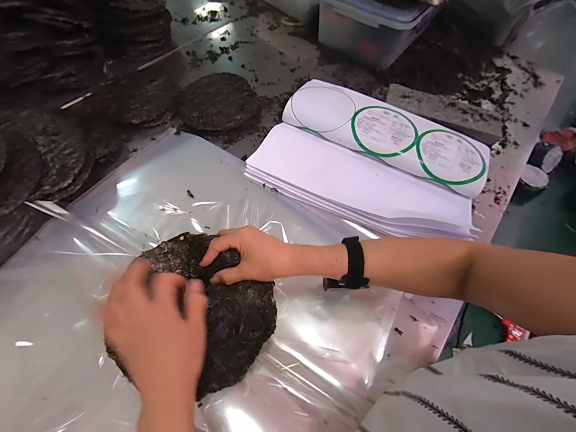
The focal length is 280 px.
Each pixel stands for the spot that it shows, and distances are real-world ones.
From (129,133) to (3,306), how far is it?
422 mm

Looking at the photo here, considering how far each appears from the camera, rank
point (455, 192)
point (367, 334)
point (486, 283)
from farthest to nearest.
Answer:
point (455, 192)
point (367, 334)
point (486, 283)

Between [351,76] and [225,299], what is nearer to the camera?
[225,299]

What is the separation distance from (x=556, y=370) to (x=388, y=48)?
2.755ft

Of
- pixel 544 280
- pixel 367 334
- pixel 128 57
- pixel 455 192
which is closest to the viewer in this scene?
pixel 544 280

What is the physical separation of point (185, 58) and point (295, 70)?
338 millimetres

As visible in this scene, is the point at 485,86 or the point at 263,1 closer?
the point at 485,86

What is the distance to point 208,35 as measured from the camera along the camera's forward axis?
910 mm

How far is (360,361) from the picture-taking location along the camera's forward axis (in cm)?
45.7

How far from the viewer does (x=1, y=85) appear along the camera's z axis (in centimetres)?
61.1

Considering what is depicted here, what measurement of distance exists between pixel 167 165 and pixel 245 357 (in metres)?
0.46

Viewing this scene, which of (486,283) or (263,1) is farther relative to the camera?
(263,1)

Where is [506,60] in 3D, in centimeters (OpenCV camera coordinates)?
(78.2, -55.8, 99.1)

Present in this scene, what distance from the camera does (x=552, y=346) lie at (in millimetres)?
201

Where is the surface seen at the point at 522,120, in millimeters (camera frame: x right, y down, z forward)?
(712, -290, 840)

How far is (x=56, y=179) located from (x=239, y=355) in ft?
1.47

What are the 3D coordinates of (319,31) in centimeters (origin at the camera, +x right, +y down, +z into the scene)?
(10.2, -59.1, 88.6)

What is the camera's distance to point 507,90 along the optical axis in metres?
0.92

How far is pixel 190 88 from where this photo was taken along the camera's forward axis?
740 mm

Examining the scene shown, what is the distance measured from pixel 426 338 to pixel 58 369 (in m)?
0.57

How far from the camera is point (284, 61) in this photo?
86.1cm

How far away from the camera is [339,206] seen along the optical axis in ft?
1.87

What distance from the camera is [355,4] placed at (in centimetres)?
75.6
